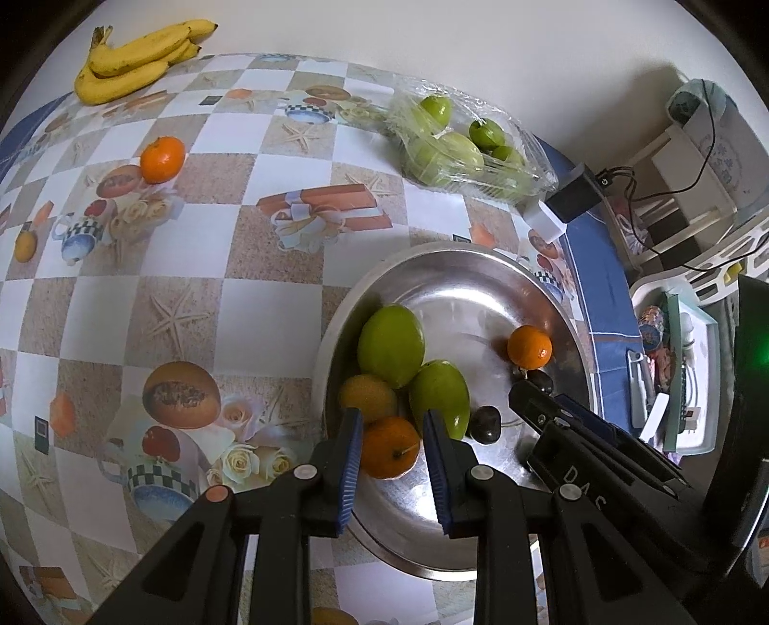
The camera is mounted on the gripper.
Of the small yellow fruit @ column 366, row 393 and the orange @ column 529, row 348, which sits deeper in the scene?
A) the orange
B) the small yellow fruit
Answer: A)
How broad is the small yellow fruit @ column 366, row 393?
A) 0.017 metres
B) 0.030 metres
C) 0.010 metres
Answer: B)
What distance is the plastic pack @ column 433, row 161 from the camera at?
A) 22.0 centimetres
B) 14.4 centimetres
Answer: A)
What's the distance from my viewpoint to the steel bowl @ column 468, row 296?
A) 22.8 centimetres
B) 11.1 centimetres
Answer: A)
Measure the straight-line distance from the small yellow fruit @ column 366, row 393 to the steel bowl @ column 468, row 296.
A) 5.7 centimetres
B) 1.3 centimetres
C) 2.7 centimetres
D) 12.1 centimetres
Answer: D)
